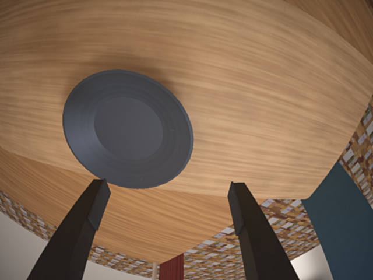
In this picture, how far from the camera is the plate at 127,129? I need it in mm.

189 millimeters

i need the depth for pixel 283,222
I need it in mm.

1883 millimeters

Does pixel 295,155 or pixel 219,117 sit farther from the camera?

Pixel 295,155

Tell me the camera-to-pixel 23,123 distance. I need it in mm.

185 millimeters

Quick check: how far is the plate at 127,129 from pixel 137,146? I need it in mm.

24 millimeters

